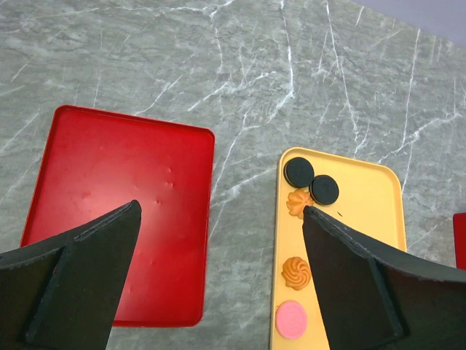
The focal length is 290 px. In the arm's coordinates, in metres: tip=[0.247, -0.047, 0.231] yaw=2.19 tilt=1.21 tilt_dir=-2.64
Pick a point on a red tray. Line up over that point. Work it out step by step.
Red tray: at (107, 160)
Spot straight below the gripper: (171, 243)
Gap right in the picture ≈ -0.087 m
Gap up in the picture ≈ 0.097 m
Picture right, in the arm's axes = (cos(yaw), sin(yaw)) = (cos(2.19), sin(2.19)) = (-0.580, 0.814)
Picture up, in the arm's axes = (-sin(yaw), cos(yaw)) = (-0.814, -0.580)
Move = gap right · picture right + gap up · picture up = -0.087 · (-0.580, 0.814) + 0.097 · (-0.814, -0.580) = (-0.028, -0.127) m
Goal = tip + move = (0.247, -0.047) + (-0.028, -0.127) = (0.219, -0.174) m
Distance to move = √((-0.028)² + (-0.127)²) = 0.130 m
Lined up before moving (within 0.02 m)? 0.130 ≥ 0.02, so no
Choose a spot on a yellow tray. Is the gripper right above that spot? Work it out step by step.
Yellow tray: at (368, 205)
Spot straight below the gripper: (171, 243)
Gap right in the picture ≈ 0.300 m
Gap up in the picture ≈ 0.068 m
Picture right, in the arm's axes = (cos(yaw), sin(yaw)) = (cos(2.19), sin(2.19)) = (-0.580, 0.814)
Picture up, in the arm's axes = (-sin(yaw), cos(yaw)) = (-0.814, -0.580)
Move = gap right · picture right + gap up · picture up = 0.300 · (-0.580, 0.814) + 0.068 · (-0.814, -0.580) = (-0.229, 0.205) m
Goal = tip + move = (0.247, -0.047) + (-0.229, 0.205) = (0.018, 0.158) m
Distance to move = √((-0.229)² + 0.205²) = 0.307 m
Lined up (within 0.02 m)? 0.307 ≥ 0.02, so no
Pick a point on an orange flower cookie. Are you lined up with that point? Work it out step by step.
Orange flower cookie: at (300, 198)
Spot straight below the gripper: (171, 243)
Gap right in the picture ≈ 0.176 m
Gap up in the picture ≈ 0.069 m
Picture right, in the arm's axes = (cos(yaw), sin(yaw)) = (cos(2.19), sin(2.19)) = (-0.580, 0.814)
Picture up, in the arm's axes = (-sin(yaw), cos(yaw)) = (-0.814, -0.580)
Move = gap right · picture right + gap up · picture up = 0.176 · (-0.580, 0.814) + 0.069 · (-0.814, -0.580) = (-0.158, 0.103) m
Goal = tip + move = (0.247, -0.047) + (-0.158, 0.103) = (0.089, 0.056) m
Distance to move = √((-0.158)² + 0.103²) = 0.189 m
Lined up (within 0.02 m)? 0.189 ≥ 0.02, so no
